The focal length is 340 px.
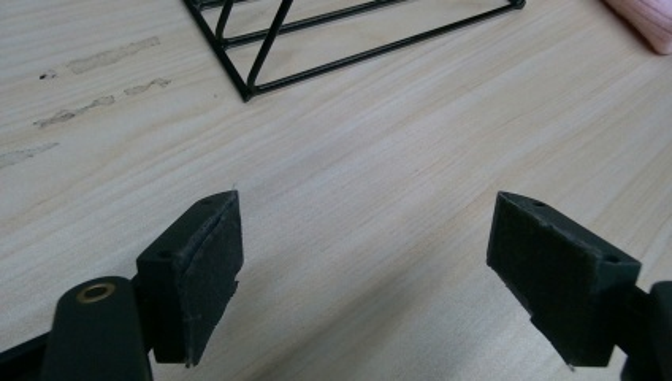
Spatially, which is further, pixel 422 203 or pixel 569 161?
pixel 569 161

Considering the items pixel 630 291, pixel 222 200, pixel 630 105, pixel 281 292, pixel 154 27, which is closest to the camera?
pixel 630 291

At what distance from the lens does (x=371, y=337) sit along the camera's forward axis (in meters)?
0.115

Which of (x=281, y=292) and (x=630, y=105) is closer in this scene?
(x=281, y=292)

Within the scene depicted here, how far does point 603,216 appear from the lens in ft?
0.503

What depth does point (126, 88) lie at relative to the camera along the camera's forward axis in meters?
0.145

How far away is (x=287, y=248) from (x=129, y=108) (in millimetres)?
89

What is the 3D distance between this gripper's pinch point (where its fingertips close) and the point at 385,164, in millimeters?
42

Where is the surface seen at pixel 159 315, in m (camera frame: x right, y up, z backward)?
(-0.032, -0.023, -0.063)

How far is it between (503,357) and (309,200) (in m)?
0.089

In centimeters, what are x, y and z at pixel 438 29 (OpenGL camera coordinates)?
(6.0, 9.2, -19.6)

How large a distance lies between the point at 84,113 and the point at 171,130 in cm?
3.5

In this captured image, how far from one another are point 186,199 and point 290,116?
2.22 inches

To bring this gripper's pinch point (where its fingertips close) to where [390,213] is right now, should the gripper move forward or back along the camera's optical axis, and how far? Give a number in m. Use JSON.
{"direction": "forward", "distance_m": 0.025}

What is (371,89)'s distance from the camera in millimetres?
167

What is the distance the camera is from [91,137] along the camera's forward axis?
13.2 cm

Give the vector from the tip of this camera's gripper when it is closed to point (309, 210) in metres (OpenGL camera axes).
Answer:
(-0.020, -0.001, -0.020)

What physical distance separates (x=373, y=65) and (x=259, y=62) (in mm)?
62

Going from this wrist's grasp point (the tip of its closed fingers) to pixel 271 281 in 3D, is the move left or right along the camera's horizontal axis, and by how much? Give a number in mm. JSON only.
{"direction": "left", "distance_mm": 32}

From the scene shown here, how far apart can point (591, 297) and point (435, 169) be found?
94 millimetres

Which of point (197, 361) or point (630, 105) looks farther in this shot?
point (630, 105)

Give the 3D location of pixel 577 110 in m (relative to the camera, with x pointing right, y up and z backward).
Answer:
(0.132, 0.043, -0.185)

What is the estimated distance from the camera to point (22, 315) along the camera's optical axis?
0.102 meters

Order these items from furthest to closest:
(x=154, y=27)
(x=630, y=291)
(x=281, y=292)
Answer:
(x=154, y=27) → (x=281, y=292) → (x=630, y=291)

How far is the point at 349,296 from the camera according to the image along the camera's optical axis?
120 mm

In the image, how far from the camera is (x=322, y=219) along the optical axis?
132mm

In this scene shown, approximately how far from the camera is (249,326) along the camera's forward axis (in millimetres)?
111
